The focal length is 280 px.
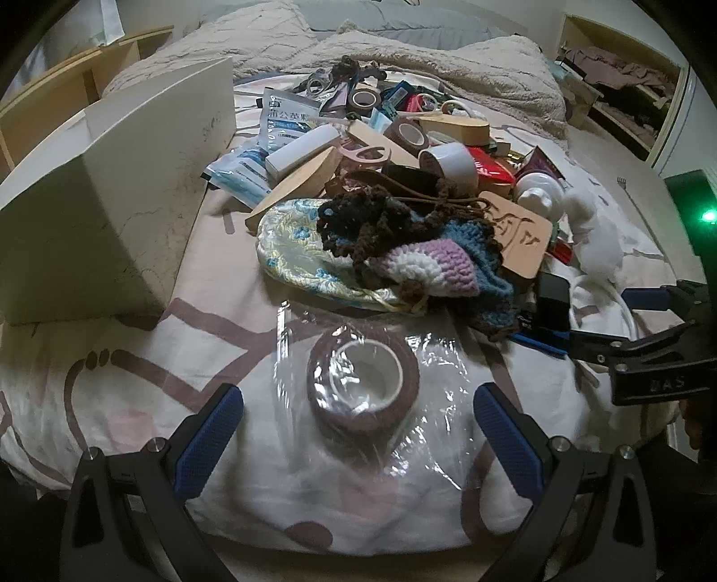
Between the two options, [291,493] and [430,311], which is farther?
[430,311]

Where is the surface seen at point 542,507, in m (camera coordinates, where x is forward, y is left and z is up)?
(0.039, -0.043, -0.046)

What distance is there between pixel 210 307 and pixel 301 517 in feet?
0.377

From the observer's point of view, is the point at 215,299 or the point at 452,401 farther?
the point at 215,299

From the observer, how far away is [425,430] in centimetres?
10.7

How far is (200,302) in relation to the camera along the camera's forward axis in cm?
13.7

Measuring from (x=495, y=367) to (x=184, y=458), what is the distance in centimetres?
13.2

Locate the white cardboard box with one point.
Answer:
[103,188]

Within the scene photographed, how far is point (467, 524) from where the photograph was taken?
83 millimetres

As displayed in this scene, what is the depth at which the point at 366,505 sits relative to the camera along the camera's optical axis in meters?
0.094

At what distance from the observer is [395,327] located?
0.418 feet

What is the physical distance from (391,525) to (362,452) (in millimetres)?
37

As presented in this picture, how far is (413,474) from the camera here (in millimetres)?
99

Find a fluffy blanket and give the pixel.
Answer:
(471, 67)

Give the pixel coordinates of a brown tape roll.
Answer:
[363,385]

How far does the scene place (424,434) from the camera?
0.349ft

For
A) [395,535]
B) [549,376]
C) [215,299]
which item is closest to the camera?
[395,535]

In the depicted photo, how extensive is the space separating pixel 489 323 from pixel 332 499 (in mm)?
104

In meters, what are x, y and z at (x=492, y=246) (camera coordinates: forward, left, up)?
(0.114, -0.063, 0.027)

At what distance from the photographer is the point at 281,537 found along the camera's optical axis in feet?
0.271
